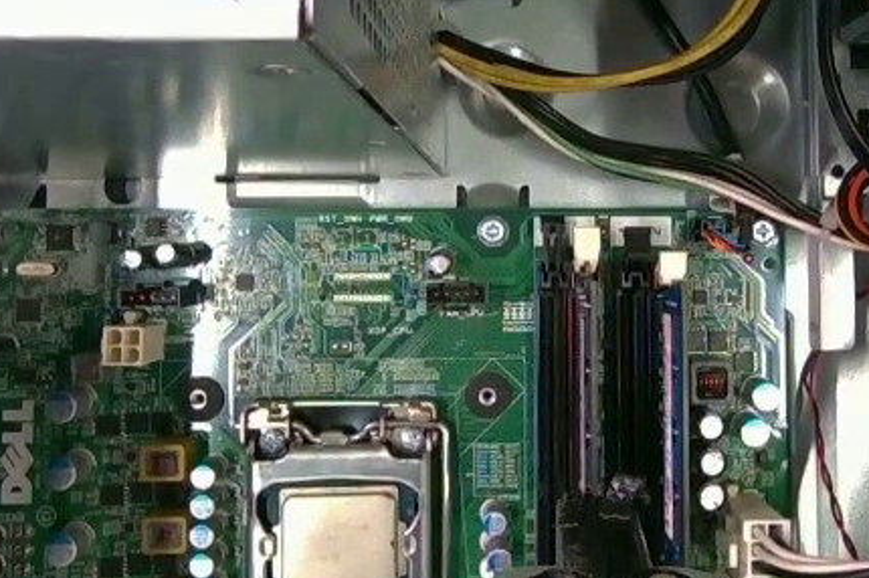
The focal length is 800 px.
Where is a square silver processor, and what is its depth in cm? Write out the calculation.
Pixel: (338, 536)
Edge pixels: (277, 553), (398, 549)
Size in the image = sqrt((398 - 277)^2 + (553 - 549)^2) = 121 px
True size: about 3.1 cm
Distance from the camera = focal length * true size / size in the image = 800 * 3.1 / 121 = 20.5 cm
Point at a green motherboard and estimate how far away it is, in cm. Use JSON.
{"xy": [158, 405], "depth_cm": 20.8}
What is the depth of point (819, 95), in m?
0.226
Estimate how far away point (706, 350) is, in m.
0.215
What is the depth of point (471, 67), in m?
0.200
